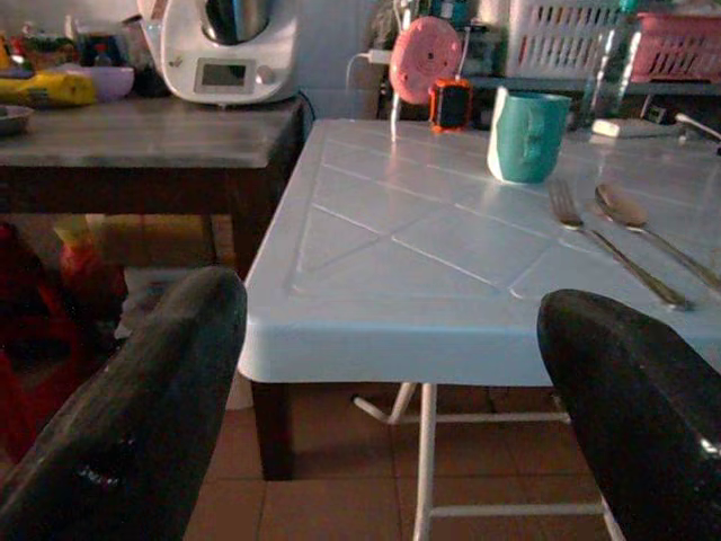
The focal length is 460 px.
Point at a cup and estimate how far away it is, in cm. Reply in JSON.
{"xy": [530, 121], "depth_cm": 47.0}
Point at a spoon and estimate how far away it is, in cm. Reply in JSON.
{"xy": [620, 207], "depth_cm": 40.7}
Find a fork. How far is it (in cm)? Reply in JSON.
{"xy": [561, 200], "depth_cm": 45.5}
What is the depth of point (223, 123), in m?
0.807
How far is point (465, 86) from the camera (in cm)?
78.9
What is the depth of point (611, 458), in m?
0.075
